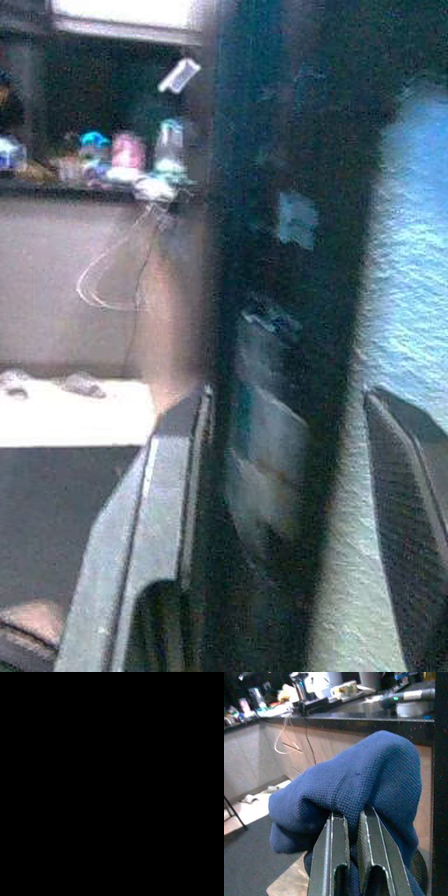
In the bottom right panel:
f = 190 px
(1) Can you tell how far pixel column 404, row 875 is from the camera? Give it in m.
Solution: 0.065 metres
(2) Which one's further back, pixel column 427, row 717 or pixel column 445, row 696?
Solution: pixel column 427, row 717
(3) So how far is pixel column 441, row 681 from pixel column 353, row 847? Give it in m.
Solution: 0.362 metres
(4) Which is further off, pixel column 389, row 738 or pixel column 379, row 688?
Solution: pixel column 379, row 688
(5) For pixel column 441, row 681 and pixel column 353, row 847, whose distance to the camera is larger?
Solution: pixel column 441, row 681
